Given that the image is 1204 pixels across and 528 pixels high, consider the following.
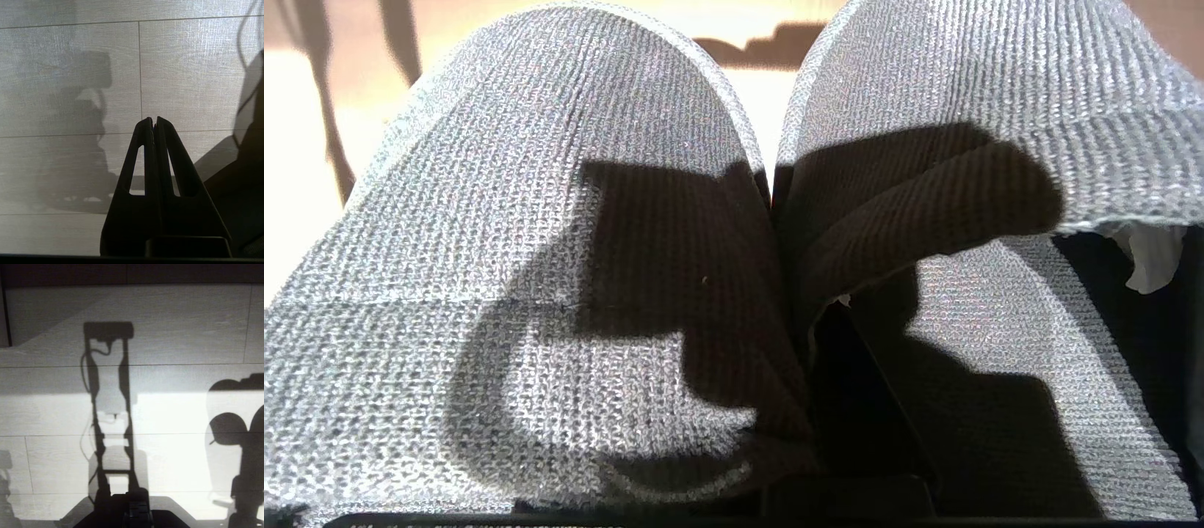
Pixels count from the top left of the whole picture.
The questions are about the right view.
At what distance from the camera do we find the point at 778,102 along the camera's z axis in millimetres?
416

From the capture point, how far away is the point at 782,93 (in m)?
0.414

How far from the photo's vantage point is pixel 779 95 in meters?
0.415
